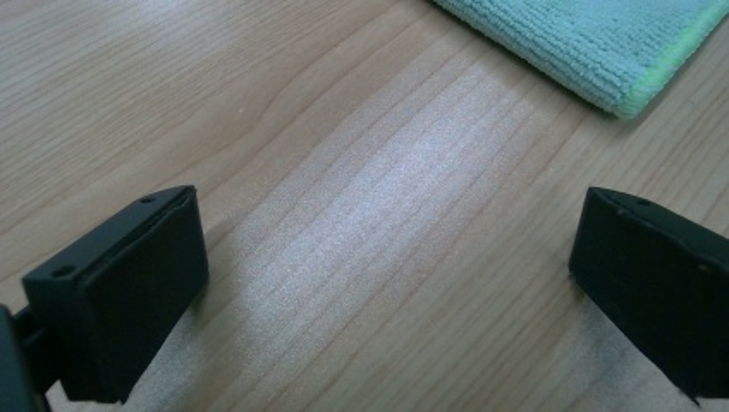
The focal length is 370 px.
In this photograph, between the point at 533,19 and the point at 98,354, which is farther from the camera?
the point at 533,19

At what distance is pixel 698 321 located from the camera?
0.191 feet

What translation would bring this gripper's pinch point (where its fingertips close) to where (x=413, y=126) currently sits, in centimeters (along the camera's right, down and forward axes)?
(0.5, -2.6, 0.2)

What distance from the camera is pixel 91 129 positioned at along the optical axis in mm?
112

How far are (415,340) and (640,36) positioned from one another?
0.388 feet

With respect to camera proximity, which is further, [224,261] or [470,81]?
[470,81]

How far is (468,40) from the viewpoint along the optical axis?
0.127 metres

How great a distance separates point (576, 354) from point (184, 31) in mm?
153

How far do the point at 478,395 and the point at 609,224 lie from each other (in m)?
0.048

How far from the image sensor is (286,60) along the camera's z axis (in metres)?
0.123

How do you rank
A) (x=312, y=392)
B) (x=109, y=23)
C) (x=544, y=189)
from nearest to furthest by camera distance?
1. (x=312, y=392)
2. (x=544, y=189)
3. (x=109, y=23)

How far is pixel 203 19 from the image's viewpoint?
0.424 feet

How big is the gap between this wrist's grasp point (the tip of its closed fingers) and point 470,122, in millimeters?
36

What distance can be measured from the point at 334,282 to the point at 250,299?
0.84 inches

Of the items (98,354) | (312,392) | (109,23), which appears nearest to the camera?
(98,354)

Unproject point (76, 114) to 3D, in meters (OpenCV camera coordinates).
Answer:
(-0.089, -0.028, 0.114)

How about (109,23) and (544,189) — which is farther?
(109,23)

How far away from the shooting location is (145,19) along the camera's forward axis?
0.424 ft

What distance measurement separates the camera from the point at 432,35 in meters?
0.128

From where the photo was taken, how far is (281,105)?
0.380 feet

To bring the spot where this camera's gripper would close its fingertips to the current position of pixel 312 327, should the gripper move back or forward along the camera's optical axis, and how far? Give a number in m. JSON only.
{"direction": "back", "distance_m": 0.021}

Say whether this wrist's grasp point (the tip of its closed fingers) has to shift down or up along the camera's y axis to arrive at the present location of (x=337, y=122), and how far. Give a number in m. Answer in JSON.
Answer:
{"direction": "up", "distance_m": 0.027}

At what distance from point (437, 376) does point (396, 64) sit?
0.308 ft

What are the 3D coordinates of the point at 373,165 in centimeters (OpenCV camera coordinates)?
(0.3, -1.2, 10.8)

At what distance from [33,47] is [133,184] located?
6.7cm

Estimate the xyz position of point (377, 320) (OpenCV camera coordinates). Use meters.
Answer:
(0.003, 0.028, 0.092)

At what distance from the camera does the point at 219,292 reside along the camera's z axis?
0.094 m
